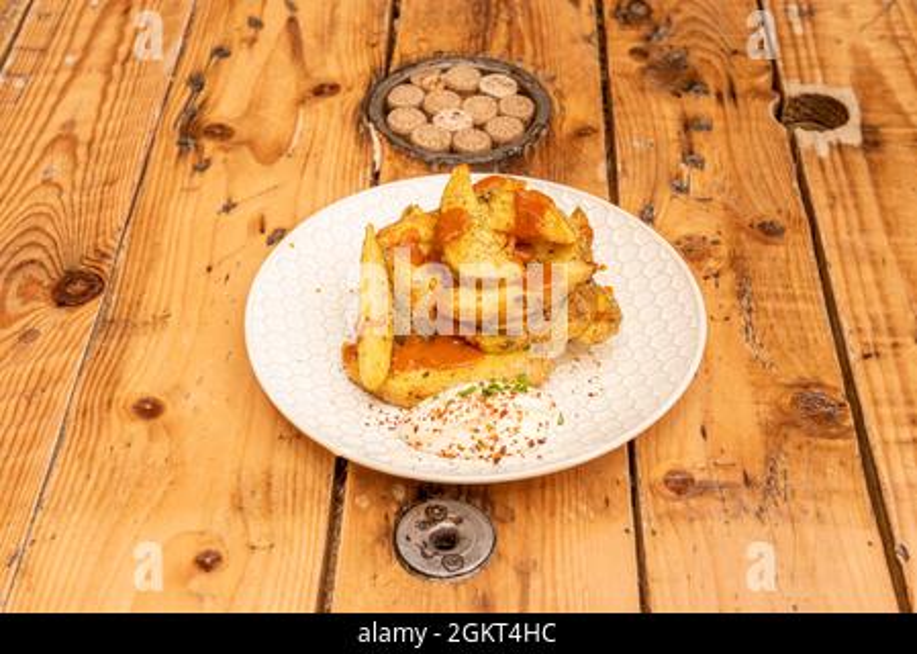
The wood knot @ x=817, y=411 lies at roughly 102.4 cm from the camera.
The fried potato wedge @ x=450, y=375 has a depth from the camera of 98.7 cm.
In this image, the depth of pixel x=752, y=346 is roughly 106.1 cm.
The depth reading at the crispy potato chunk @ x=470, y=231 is 98.3 cm.
